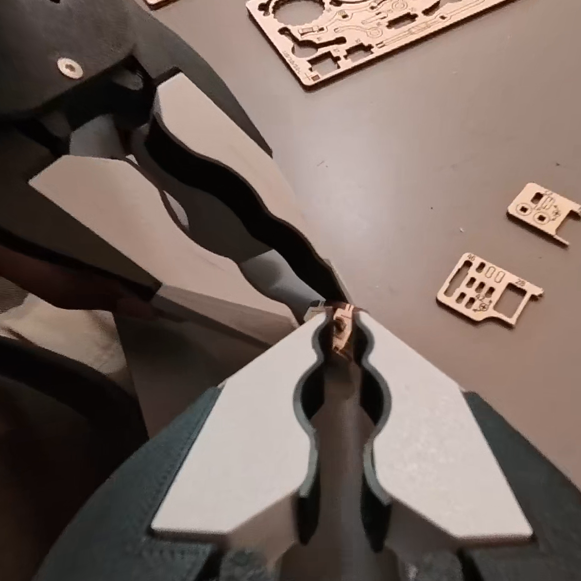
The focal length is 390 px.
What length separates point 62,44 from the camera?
13.3 centimetres

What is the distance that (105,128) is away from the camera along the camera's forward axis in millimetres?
156

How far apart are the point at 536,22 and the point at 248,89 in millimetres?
176

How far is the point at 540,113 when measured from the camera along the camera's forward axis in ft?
0.684

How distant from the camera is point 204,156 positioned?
0.148 m

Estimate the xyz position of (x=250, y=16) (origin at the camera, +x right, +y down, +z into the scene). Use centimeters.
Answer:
(-2.0, -17.2, 29.1)

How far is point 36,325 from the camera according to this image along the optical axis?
30.1 cm

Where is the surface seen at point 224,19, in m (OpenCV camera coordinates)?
(-0.037, -0.170, 0.294)

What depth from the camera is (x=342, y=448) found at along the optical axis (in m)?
0.144

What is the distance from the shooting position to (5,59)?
0.406ft

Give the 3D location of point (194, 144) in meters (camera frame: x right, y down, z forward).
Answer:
(-0.030, -0.047, 0.147)

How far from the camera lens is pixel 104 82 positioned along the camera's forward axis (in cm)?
14.1

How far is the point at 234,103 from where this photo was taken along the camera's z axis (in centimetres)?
16.2
